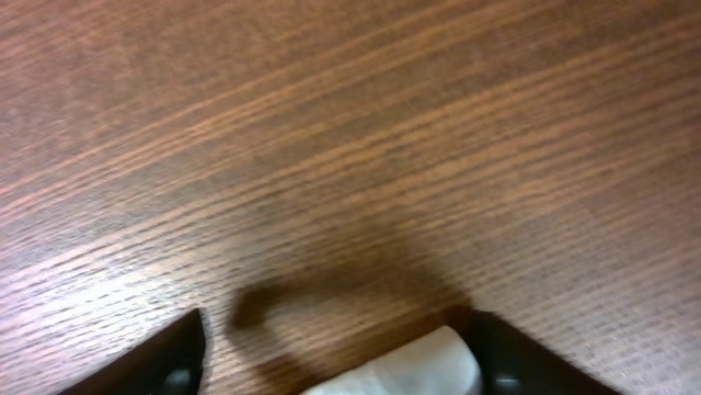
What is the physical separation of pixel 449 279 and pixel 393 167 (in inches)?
1.39

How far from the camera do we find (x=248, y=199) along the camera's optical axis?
0.105 metres

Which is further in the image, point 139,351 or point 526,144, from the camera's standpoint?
point 526,144

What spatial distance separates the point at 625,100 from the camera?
0.321 feet

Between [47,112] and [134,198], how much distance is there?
4.0 centimetres

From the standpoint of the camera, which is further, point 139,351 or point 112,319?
point 112,319

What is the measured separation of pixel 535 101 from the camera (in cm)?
10.0

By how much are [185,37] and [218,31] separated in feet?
0.034

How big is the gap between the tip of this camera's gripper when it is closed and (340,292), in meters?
0.010

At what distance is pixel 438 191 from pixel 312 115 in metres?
0.042

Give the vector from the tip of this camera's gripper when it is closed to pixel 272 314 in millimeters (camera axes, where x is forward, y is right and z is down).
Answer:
(8, -22, -1)

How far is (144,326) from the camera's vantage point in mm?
106

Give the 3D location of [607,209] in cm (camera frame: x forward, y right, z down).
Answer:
(9.7, 7.2, 0.4)

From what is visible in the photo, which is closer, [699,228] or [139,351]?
[139,351]

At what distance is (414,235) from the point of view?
10.1cm

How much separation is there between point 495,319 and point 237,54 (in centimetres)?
10.2

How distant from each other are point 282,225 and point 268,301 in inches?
0.88

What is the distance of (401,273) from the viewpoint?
10.1 cm

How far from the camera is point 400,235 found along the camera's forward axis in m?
0.101

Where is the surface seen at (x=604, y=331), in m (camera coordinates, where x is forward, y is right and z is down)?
(0.096, 0.070, 0.037)

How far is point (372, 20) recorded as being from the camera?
10.4 centimetres

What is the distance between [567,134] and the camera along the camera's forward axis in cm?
9.9

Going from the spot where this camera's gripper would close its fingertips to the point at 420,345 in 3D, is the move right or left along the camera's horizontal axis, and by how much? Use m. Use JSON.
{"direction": "right", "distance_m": 0.020}

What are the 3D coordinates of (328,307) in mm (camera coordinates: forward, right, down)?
(102, -6, 32)
